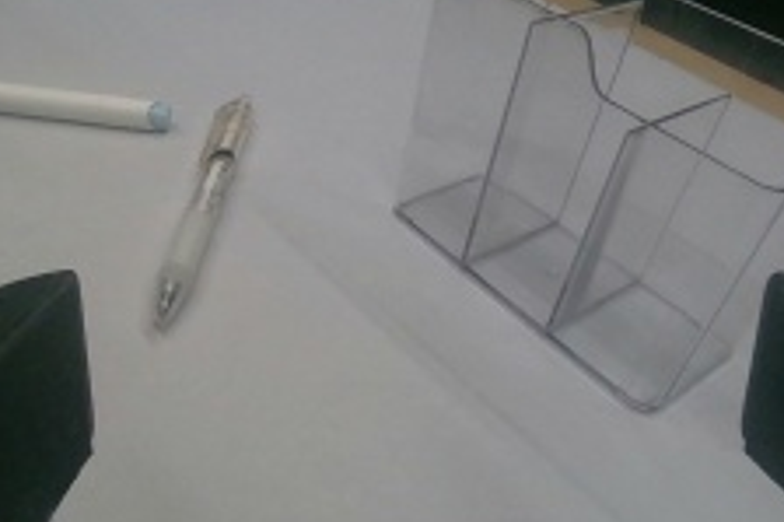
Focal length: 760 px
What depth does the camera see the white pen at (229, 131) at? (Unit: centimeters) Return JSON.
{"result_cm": 32.4}
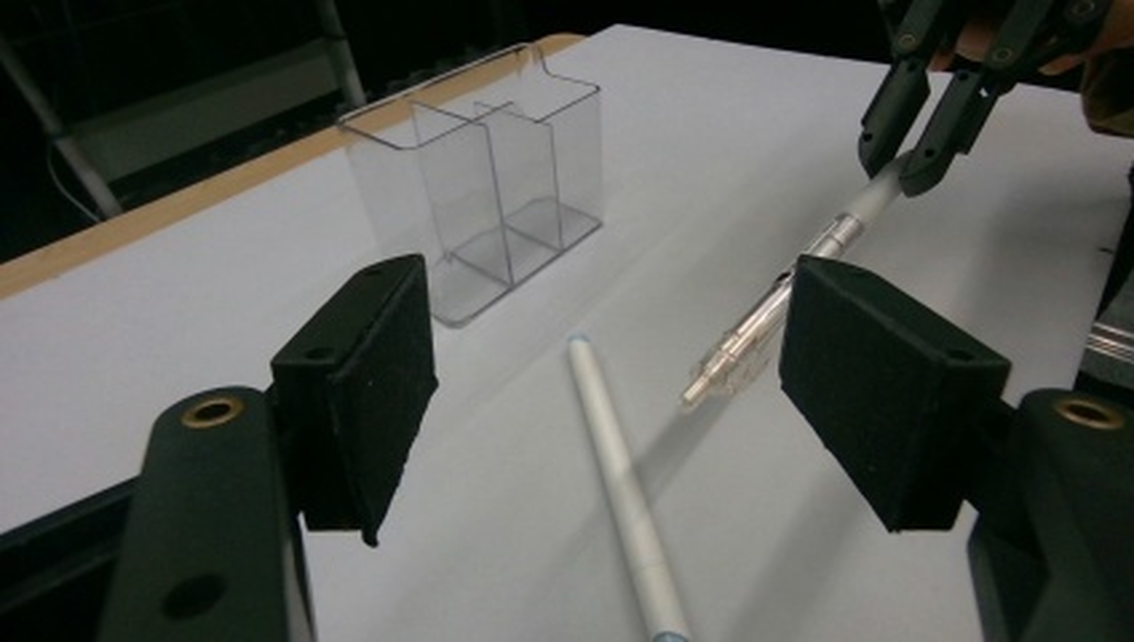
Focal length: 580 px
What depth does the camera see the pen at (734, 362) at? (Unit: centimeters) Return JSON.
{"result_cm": 16.4}
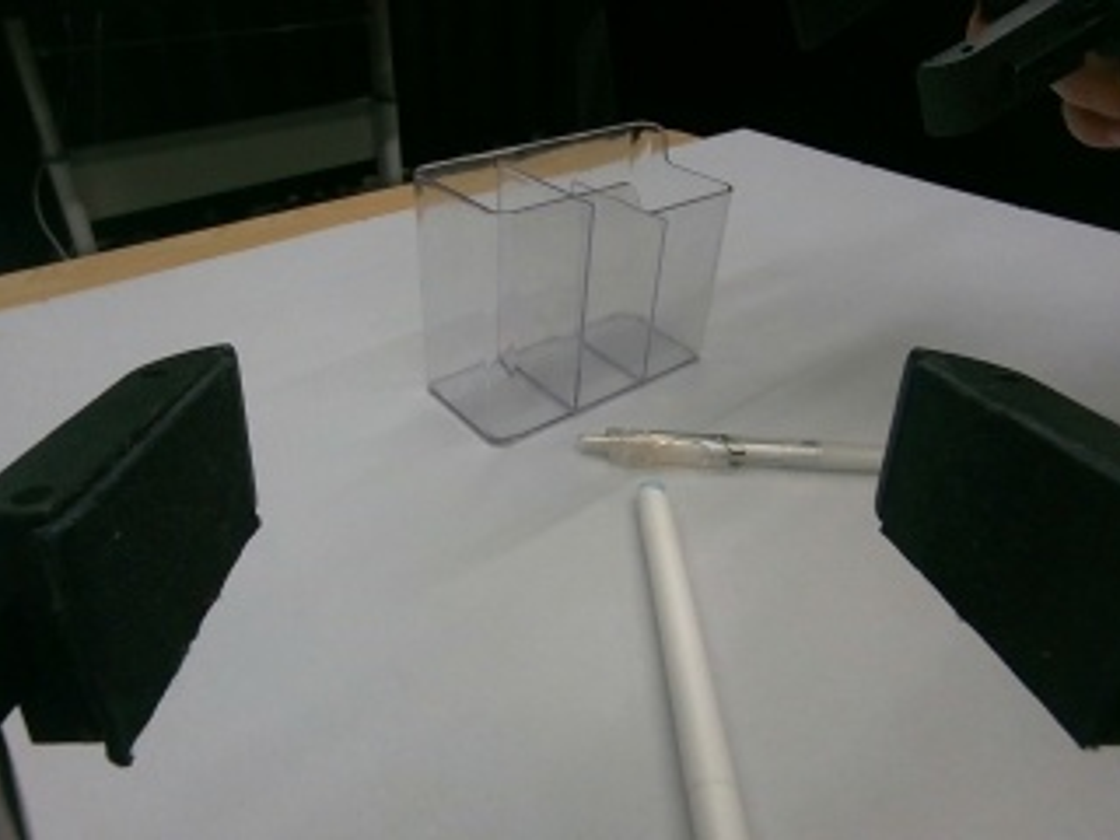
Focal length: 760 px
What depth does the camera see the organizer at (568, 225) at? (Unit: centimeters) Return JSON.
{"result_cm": 27.7}
